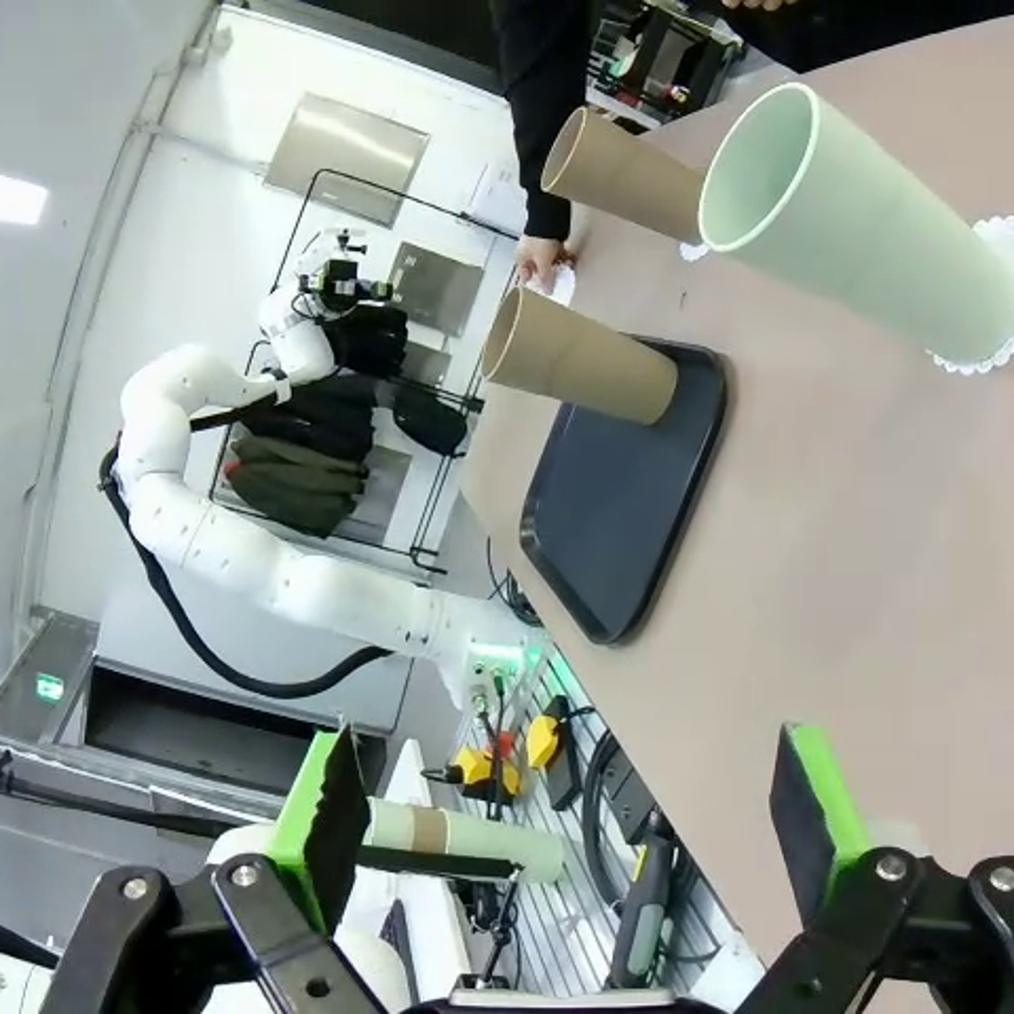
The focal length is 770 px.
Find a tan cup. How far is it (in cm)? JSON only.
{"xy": [548, 349], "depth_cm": 60.4}
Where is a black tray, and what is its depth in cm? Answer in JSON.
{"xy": [613, 491], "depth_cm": 72.0}
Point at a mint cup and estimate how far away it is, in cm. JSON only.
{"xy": [805, 199], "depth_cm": 27.4}
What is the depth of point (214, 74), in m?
3.561
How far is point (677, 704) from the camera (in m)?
0.534
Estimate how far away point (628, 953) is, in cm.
64.8
